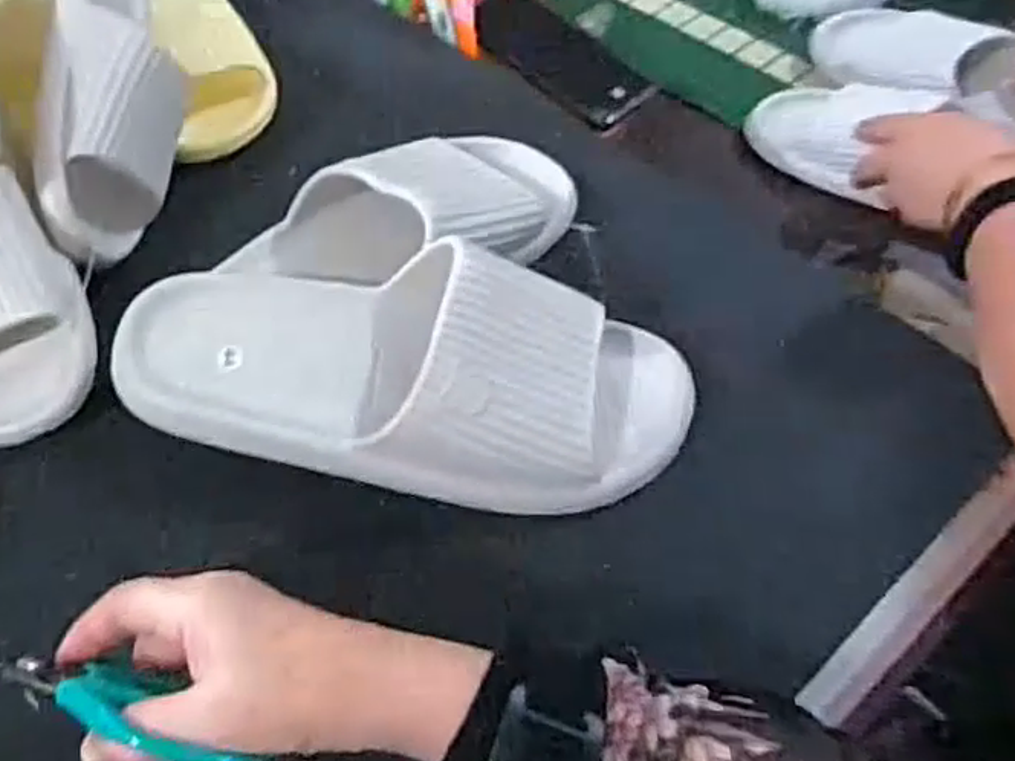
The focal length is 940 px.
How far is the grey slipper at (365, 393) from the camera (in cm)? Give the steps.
Opposite edges: (134, 297), (687, 437)
Physical size parallel to the image plane ~ 28.0 cm
Size in pixels = sqrt((687 - 134)**2 + (437 - 297)**2) = 570 px
Depth = focal length * physical size / size in pixels = 940 * 28.0 / 570 = 46.2 cm
